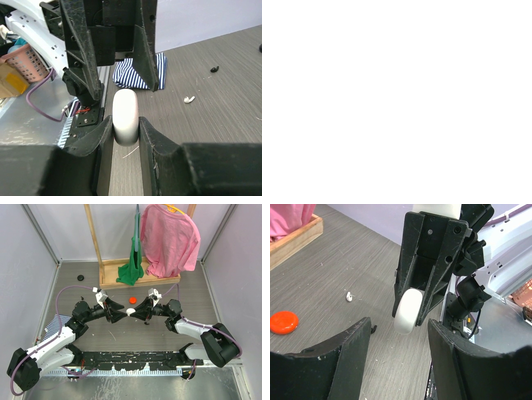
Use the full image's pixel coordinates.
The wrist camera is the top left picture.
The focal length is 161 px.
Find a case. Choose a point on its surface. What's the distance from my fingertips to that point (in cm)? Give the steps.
Where the fingertips would meet: pixel (126, 119), depth: about 14.9 cm
Case: pixel (124, 116), depth: about 11.8 cm
Ahead = object depth - fingertip depth = 11.8 - 14.9 = -3.1 cm
Right of the fingertips: about -0.1 cm
Down from the fingertips: about -0.6 cm
Distance = sqrt(ahead^2 + right^2 + down^2) = sqrt((-3.1)^2 + (-0.1)^2 + (-0.6)^2) = 3.2 cm
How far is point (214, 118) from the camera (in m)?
0.372
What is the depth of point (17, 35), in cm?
73.7
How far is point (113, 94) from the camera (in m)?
0.557
